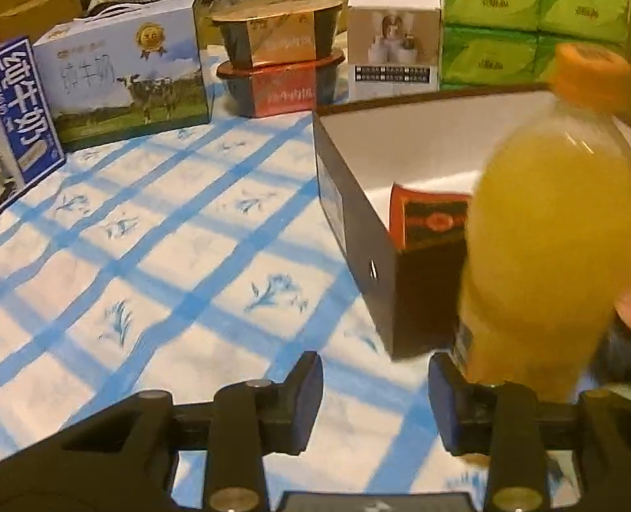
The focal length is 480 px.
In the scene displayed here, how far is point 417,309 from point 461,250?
0.058 meters

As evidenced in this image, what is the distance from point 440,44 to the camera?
1.981 ft

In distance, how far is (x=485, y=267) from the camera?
0.210 m

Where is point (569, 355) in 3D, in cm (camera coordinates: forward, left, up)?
(21.7, -12.7, -5.2)

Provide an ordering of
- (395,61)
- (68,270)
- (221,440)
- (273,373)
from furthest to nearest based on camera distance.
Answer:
(395,61)
(68,270)
(273,373)
(221,440)

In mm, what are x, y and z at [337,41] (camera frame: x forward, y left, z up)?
(765, -31, 364)

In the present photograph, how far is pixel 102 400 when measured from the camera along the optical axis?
37.2 cm

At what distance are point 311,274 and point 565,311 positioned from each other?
0.980 feet

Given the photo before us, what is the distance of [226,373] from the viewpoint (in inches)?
15.29

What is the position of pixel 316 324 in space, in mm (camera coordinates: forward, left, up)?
(424, 0, -60)

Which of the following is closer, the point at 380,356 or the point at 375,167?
the point at 380,356

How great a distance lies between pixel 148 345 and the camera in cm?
41.8

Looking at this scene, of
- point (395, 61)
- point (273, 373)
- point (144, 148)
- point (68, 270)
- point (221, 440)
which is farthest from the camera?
point (144, 148)

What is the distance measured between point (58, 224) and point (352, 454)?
48.2 cm

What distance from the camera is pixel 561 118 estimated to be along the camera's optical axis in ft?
0.560

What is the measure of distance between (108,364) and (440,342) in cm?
29.2

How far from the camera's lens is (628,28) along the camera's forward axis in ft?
1.653

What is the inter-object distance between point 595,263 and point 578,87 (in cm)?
7.7

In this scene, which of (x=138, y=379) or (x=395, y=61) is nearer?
(x=138, y=379)

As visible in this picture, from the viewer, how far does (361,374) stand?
0.379m

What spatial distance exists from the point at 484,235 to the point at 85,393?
353 mm

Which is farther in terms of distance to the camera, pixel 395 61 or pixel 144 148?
pixel 144 148

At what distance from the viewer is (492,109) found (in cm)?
53.3
